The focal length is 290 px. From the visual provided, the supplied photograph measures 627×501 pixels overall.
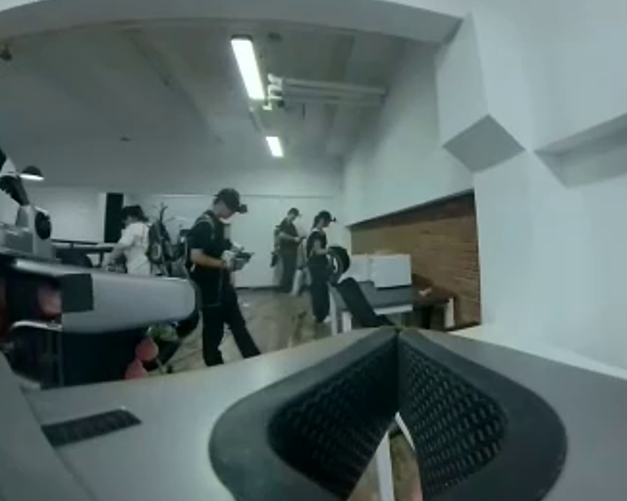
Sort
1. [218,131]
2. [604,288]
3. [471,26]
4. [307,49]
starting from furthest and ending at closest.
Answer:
[218,131] → [307,49] → [471,26] → [604,288]

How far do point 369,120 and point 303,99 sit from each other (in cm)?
104.5

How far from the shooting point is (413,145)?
2096 mm

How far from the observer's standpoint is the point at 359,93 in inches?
111.28

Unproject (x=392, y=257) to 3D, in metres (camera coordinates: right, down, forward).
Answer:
(0.620, 0.067, 2.295)

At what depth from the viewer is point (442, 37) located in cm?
103.2

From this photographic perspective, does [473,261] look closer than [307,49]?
Yes

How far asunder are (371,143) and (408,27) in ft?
8.38

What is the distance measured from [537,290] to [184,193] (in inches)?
226.10

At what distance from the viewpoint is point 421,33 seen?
1038 mm

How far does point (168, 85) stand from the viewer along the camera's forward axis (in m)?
3.87

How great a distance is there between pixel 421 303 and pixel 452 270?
0.36 meters

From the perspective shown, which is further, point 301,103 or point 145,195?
point 145,195

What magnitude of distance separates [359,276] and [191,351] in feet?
6.46

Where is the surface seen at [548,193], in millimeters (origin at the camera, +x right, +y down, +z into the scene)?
(852, -178, 821)

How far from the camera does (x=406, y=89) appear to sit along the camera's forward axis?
220.3cm

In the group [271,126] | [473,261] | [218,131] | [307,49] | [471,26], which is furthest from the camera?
[218,131]

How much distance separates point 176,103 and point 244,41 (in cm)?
287.2

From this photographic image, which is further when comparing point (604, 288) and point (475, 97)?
point (475, 97)

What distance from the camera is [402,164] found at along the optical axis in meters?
2.41

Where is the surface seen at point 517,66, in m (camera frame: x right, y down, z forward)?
(0.775, -0.718, 0.795)

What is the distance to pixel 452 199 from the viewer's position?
1.81m

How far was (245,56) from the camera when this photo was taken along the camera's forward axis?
7.857ft
